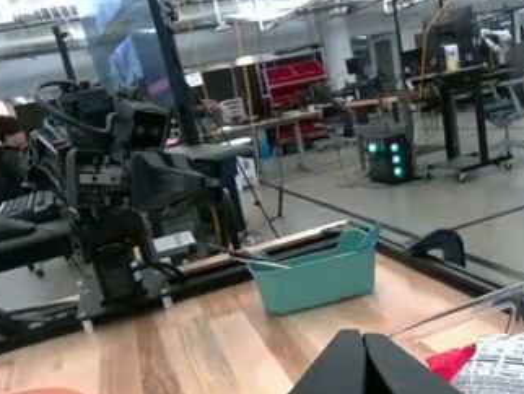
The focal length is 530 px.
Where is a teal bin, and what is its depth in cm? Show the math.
Pixel: (326, 277)
Edge pixels: (260, 295), (375, 254)
Apparent size = √((375 - 260)² + (295 - 254)²) = 122 px
True size ≈ 14.3 cm
Depth = focal length · true size / apparent size = 530 · 14.3 / 122 = 62.1 cm
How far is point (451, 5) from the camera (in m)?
4.971
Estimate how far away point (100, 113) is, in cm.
59.4
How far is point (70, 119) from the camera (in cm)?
57.5
